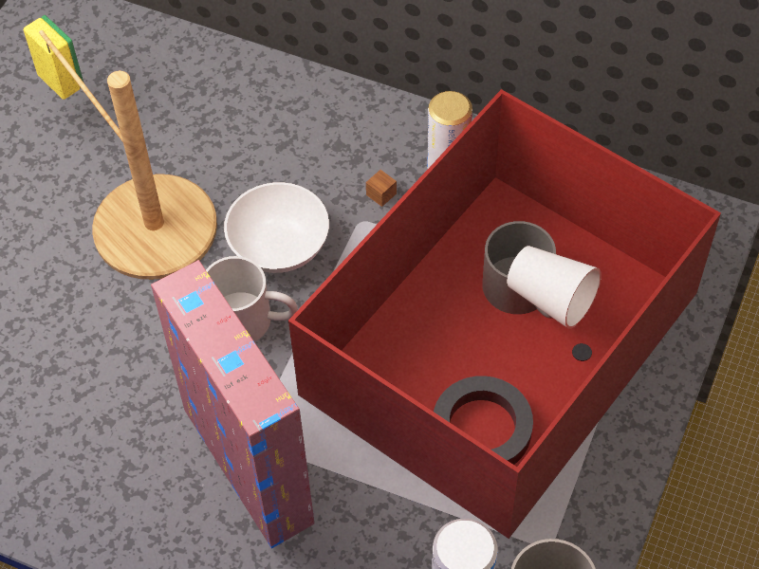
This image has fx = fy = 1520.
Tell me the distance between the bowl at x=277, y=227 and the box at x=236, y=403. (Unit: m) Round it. 0.5 m
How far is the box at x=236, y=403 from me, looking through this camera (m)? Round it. Maybe 1.5 m.
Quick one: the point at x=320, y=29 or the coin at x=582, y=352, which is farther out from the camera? Looks like the point at x=320, y=29.
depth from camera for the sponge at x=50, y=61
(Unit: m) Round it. Roughly 1.8 m from the viewpoint.
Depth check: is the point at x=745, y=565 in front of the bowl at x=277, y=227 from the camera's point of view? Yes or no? No.
